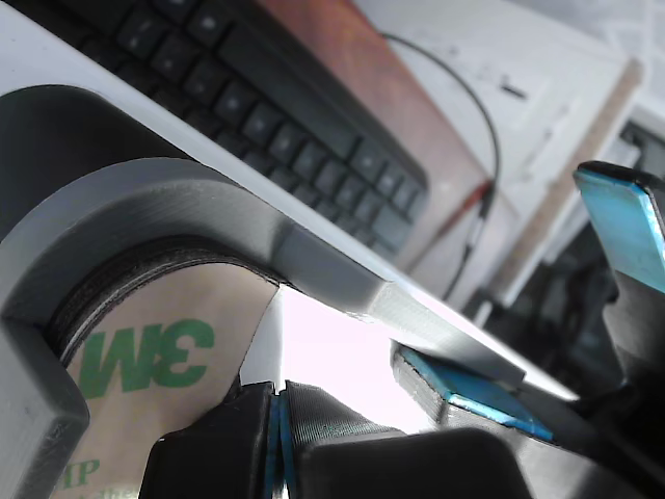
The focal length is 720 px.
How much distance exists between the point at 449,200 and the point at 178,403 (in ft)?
2.524

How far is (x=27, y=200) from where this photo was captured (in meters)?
0.099

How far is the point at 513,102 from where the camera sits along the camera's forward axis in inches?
69.22

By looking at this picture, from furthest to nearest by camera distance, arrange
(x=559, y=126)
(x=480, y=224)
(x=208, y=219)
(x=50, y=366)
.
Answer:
(x=559, y=126)
(x=480, y=224)
(x=208, y=219)
(x=50, y=366)

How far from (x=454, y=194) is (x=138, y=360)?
0.787m

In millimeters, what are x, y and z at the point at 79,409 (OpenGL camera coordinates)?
(-32, -17, -79)

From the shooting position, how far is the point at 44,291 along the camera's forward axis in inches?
3.62

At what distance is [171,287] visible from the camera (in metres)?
0.101

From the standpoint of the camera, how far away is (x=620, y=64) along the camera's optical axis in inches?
74.98

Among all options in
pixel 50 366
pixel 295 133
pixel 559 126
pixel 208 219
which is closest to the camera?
pixel 50 366

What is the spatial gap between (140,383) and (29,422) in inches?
1.14

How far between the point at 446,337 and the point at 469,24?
5.708 ft

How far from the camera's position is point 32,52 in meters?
0.126

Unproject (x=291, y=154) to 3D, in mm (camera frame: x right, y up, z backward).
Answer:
(-46, 95, -606)

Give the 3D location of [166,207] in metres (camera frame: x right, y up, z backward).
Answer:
(-0.026, 0.009, -0.102)

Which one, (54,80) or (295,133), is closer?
(54,80)

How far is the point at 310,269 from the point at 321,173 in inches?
21.07

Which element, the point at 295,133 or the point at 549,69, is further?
the point at 549,69

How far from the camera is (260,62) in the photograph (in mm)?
529

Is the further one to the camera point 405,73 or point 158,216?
point 405,73

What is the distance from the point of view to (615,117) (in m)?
1.807

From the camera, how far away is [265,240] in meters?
0.119
